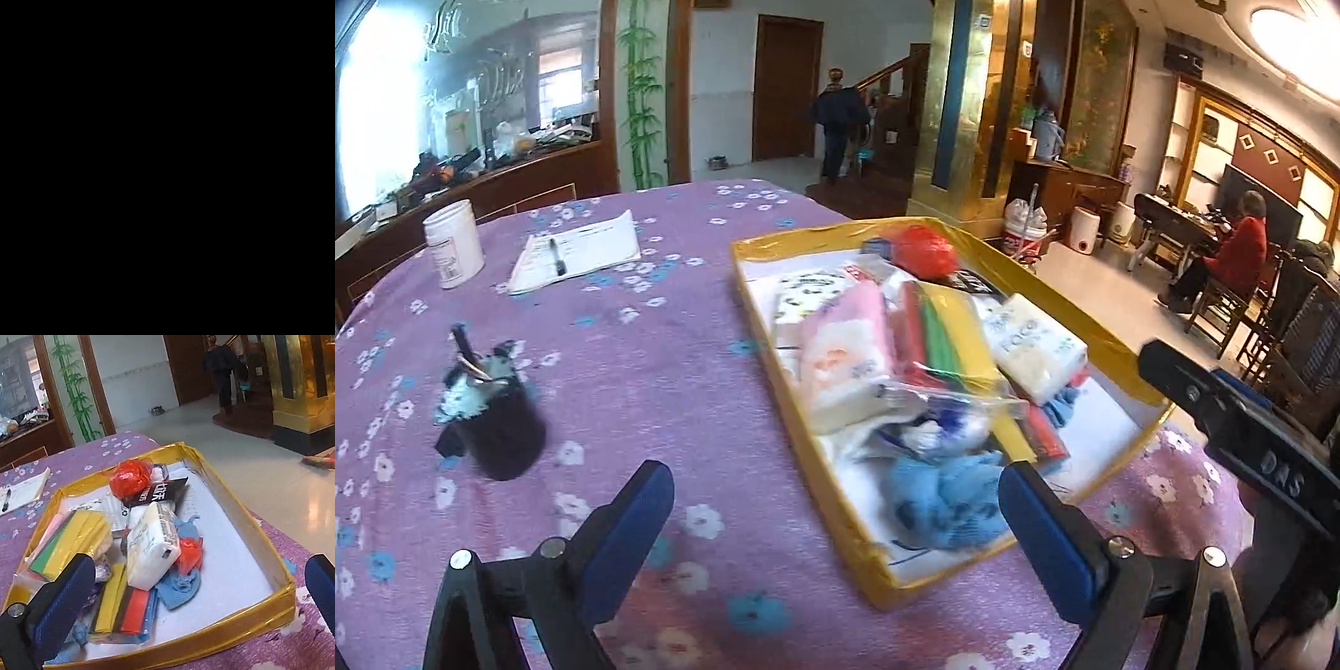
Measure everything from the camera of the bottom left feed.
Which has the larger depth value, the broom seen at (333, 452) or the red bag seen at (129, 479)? The broom.
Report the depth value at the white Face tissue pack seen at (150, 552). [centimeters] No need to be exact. 17 centimeters.
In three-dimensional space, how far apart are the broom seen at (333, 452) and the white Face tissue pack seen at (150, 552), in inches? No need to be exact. 78 inches.
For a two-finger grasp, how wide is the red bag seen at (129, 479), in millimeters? 45 millimeters.
